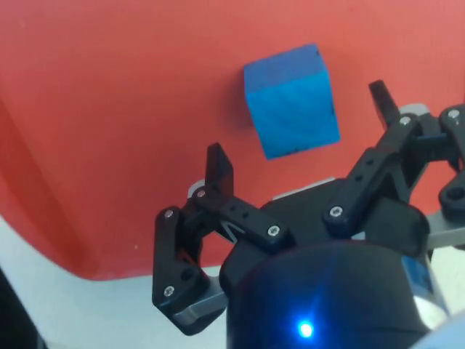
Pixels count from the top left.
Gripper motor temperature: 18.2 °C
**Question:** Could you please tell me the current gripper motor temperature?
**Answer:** 18.2 °C

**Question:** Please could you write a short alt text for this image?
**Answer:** A black robotic gripper reaches towards a blue cube on a red surface.

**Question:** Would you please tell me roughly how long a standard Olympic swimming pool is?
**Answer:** A standard Olympic swimming pool is 50 metres long.

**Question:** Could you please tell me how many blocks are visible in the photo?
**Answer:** There is one block in the photo.

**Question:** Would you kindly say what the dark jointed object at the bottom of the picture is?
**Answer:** A robot gripper

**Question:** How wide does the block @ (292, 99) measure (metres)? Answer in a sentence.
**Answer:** The block @ (292, 99) has a width of 0.046 m.

